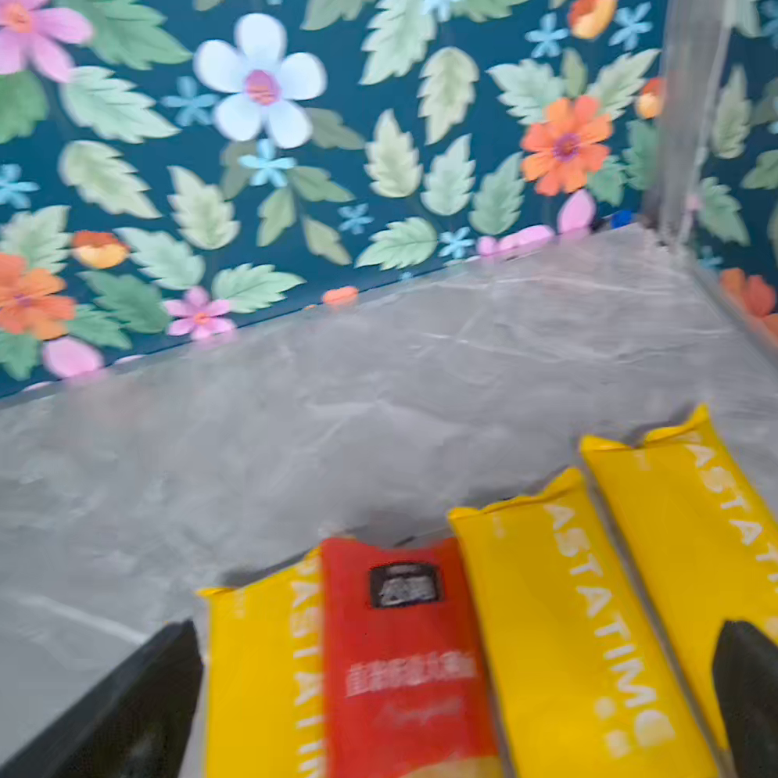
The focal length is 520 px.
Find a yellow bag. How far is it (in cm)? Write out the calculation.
Location: (614, 760)
Edge pixels: (499, 704), (660, 648)
Span in pixels = √((660 - 499)² + (704 - 648)²) = 170 px
Real span ≈ 8.0 cm
Depth = focal length × real span / span in pixels = 520 × 8.0 / 170 = 24.5 cm
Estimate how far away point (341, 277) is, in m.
0.515
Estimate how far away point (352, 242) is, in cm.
49.4
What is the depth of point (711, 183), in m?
0.498
